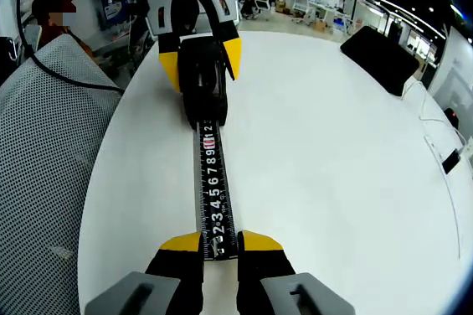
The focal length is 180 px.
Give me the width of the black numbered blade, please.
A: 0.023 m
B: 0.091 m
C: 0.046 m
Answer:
A
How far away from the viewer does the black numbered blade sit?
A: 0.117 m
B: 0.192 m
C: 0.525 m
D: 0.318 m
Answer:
A
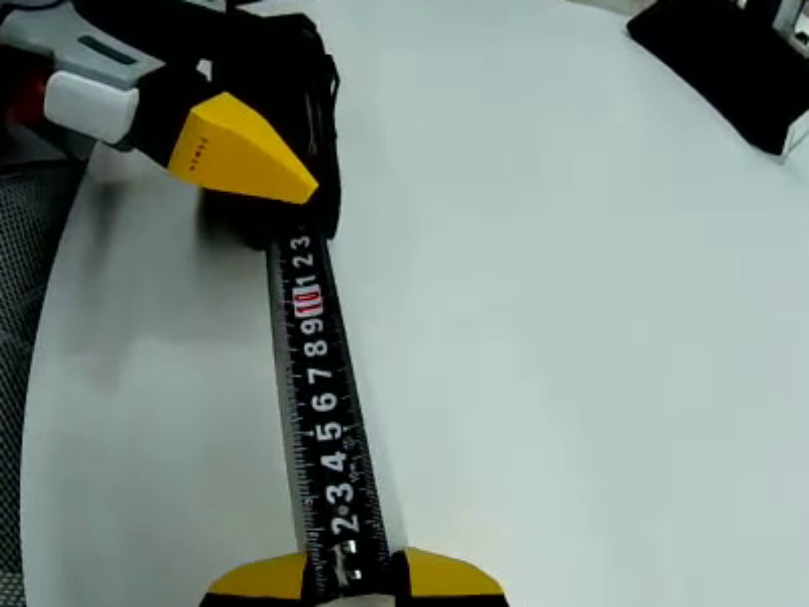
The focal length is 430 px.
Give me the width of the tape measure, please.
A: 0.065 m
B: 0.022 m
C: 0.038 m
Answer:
B
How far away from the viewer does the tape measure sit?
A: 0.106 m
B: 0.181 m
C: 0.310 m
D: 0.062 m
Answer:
A
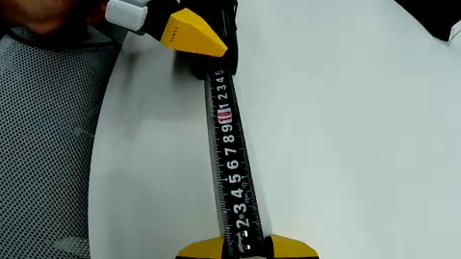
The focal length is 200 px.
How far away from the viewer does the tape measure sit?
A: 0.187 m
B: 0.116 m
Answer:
B
